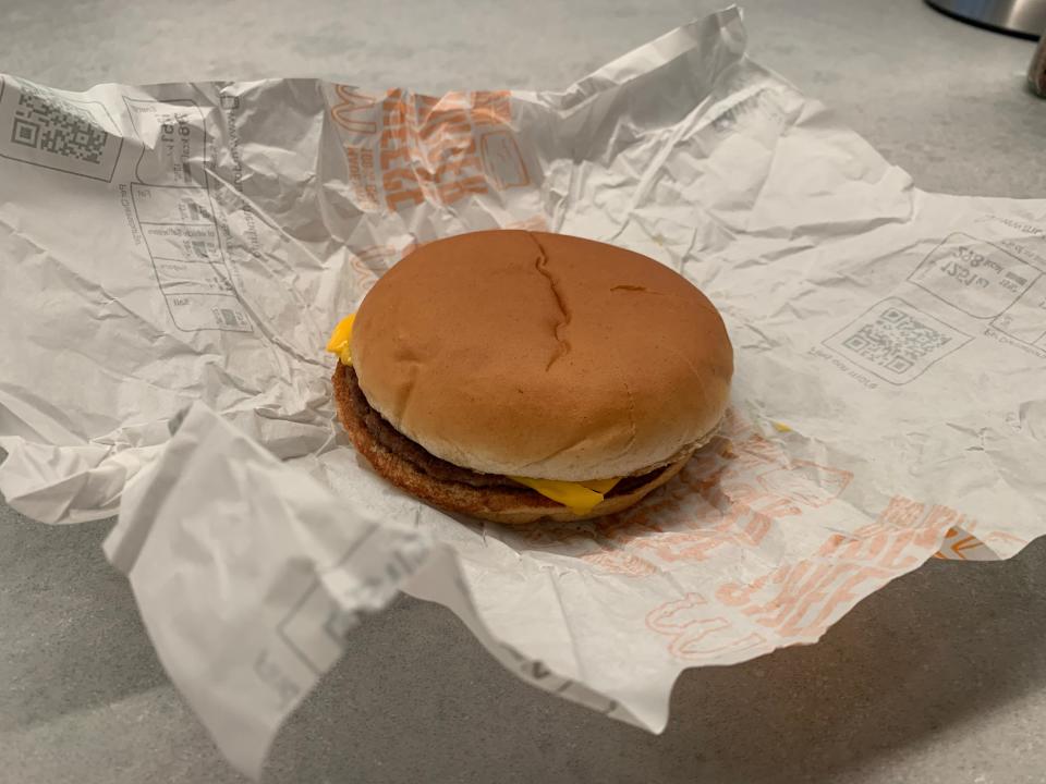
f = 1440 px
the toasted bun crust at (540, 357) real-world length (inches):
3.8
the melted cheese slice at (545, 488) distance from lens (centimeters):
36.7
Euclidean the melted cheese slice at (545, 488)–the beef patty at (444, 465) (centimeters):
2.7
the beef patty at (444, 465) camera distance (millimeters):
371
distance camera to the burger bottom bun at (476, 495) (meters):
0.367
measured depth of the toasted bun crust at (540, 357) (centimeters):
36.6
